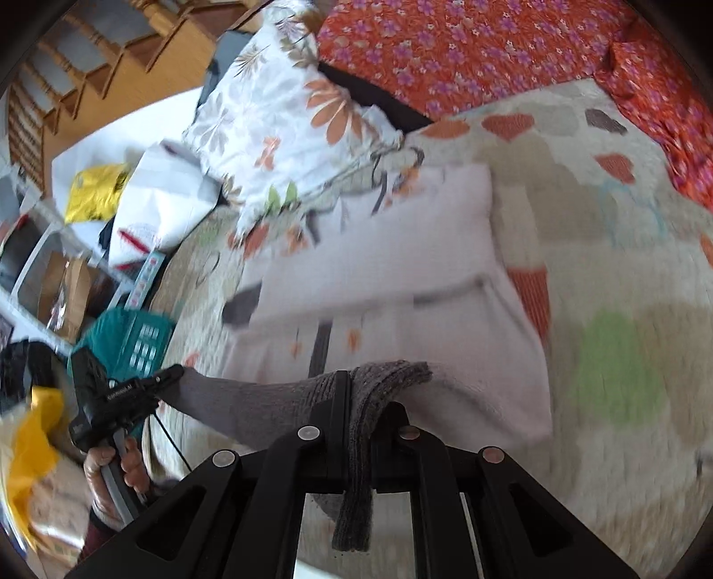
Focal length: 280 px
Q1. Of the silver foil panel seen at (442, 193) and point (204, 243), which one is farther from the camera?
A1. I'd need a view that shows the silver foil panel, and this one doesn't.

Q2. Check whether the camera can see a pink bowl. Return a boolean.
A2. False

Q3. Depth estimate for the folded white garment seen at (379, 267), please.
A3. I'd estimate 304 mm.

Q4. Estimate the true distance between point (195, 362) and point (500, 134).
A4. Roughly 650 mm.

